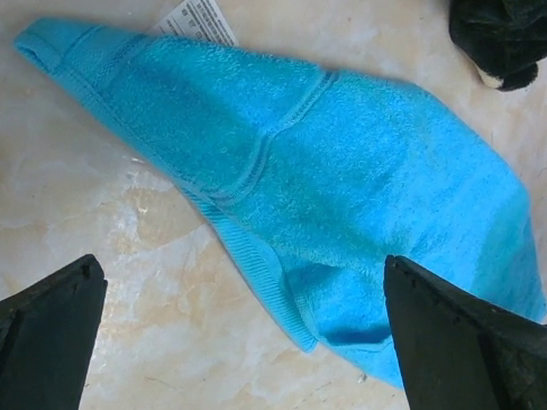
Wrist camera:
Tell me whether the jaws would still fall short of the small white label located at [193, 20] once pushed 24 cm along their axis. No.
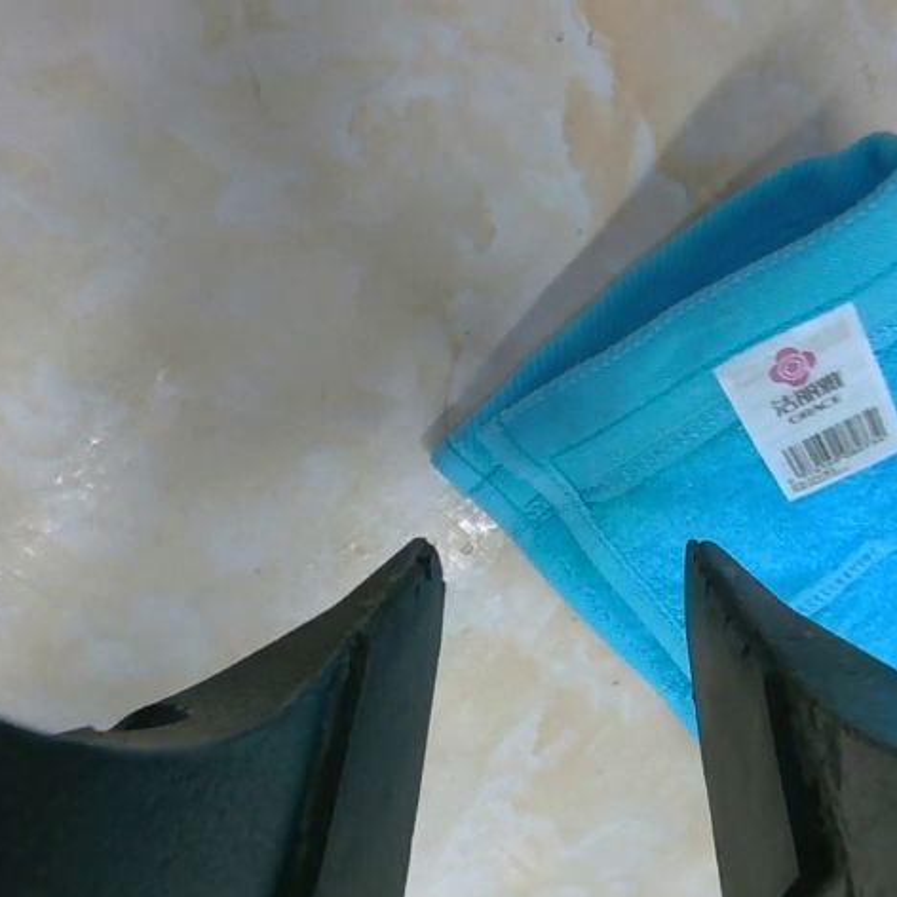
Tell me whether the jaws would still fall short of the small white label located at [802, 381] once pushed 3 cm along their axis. Yes.
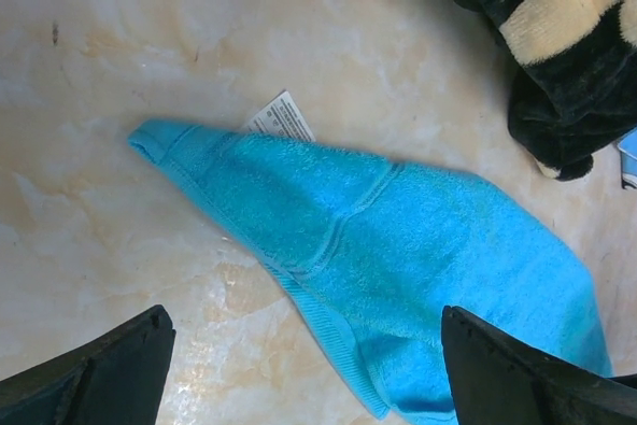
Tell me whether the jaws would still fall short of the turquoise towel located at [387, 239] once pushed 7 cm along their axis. Yes.
